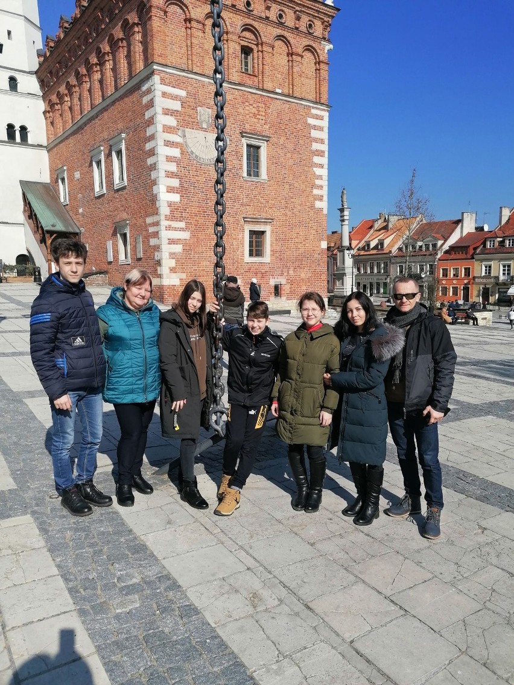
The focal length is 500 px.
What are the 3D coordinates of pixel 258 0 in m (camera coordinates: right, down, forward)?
(0.06, -14.08, 20.67)

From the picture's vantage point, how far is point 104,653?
258cm

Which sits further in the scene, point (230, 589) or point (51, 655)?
point (230, 589)

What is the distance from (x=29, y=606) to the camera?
115 inches

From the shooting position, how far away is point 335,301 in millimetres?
25719

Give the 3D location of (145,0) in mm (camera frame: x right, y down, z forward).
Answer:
(-4122, -12609, 18484)

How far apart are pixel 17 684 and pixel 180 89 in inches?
796

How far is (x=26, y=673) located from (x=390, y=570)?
2.20 m

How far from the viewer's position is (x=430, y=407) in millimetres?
3742

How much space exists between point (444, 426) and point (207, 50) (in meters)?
18.5

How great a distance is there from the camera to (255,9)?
20625 millimetres

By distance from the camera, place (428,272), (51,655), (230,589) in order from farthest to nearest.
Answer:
1. (428,272)
2. (230,589)
3. (51,655)

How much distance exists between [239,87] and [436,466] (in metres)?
20.2

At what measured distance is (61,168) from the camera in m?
28.7

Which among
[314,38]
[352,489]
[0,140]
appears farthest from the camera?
[0,140]

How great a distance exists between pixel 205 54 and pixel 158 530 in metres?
20.3

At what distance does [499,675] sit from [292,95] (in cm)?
2330

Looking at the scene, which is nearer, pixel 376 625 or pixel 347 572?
pixel 376 625

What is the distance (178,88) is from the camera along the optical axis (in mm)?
19016

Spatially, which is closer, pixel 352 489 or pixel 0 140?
pixel 352 489

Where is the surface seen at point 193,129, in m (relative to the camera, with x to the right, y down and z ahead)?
(-2.49, -8.31, 19.61)

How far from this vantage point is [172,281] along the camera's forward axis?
19.7m

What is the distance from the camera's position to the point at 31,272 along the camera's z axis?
1181 inches
